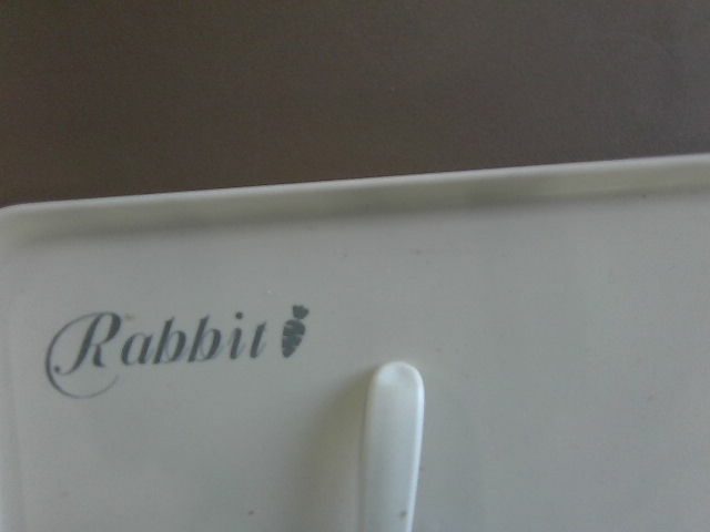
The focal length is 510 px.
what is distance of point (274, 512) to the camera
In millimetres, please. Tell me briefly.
Roughly 166 millimetres.
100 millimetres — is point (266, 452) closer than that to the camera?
no
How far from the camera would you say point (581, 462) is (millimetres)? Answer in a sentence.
Its depth is about 161 millimetres.
